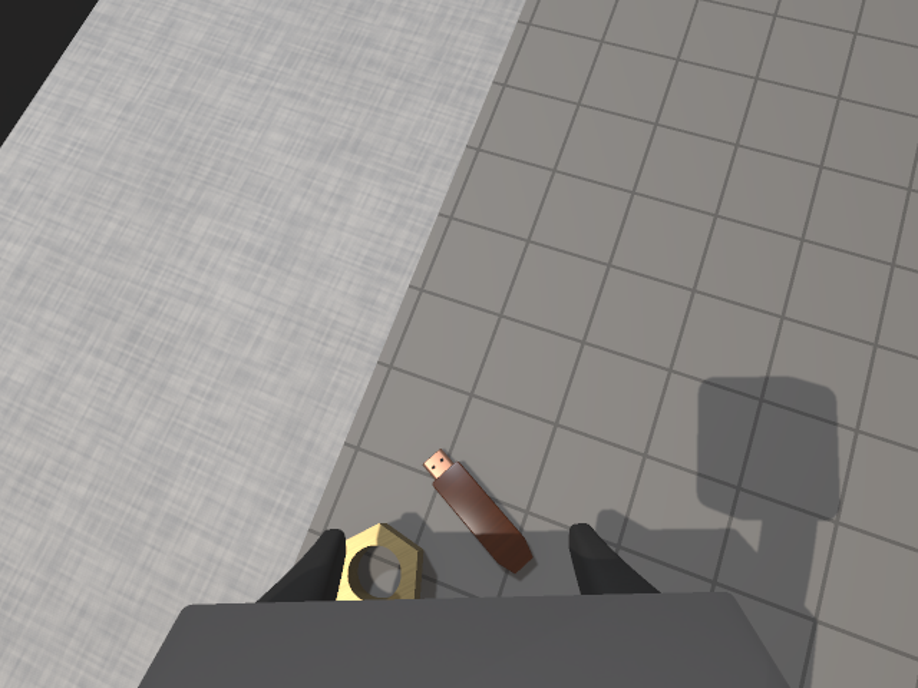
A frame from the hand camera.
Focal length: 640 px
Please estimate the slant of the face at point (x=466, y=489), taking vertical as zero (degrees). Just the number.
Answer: 90
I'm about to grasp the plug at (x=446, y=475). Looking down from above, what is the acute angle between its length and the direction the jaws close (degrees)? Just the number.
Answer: 50
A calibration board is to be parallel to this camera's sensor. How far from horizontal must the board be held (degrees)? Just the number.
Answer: 17
